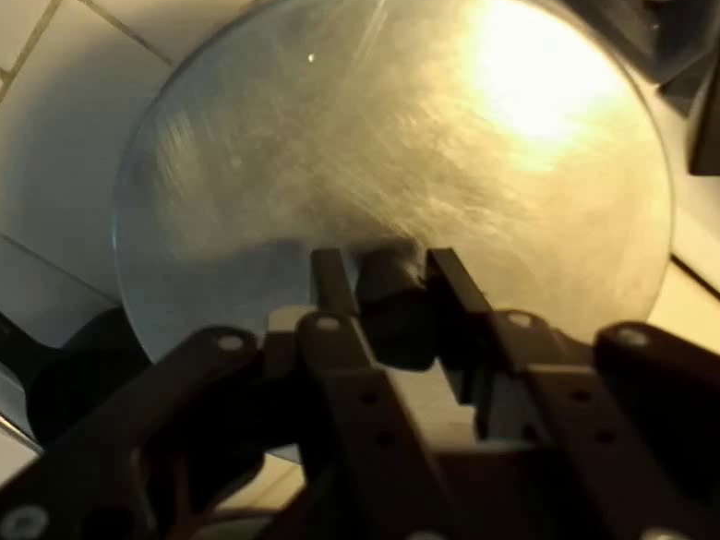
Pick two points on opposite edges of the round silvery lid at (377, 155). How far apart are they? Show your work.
Real size ≈ 14.4 cm
Edge pixels: (119, 168), (662, 142)
Size in pixels = √((662 − 119)² + (168 − 142)²) = 544 px
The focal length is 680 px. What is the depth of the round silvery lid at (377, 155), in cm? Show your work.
Distance from the camera = focal length × real size ÷ size in pixels = 680 × 14.4 ÷ 544 = 18.0 cm
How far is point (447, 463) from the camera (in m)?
0.09
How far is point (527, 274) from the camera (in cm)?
18.7
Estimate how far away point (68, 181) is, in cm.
28.8
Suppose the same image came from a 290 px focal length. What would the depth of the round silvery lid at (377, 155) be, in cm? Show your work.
Distance from the camera = focal length × real size ÷ size in pixels = 290 × 14.4 ÷ 544 = 7.7 cm
